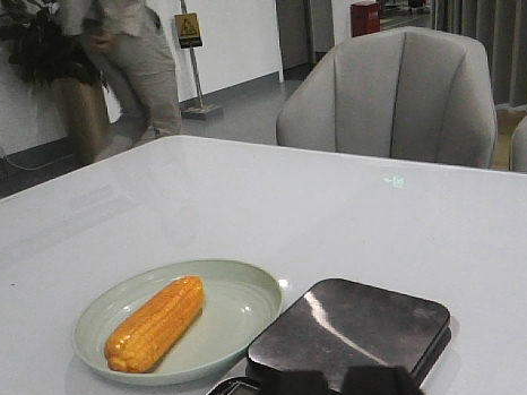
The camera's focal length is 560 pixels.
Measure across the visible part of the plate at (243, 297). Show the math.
Actual size: about 19.2 cm
Edge pixels: (74, 349), (280, 297)
Apparent size = sqrt((280 - 74)^2 + (349 - 297)^2) = 212 px
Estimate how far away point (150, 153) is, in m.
1.102
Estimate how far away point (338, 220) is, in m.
0.763
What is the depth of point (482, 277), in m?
0.603
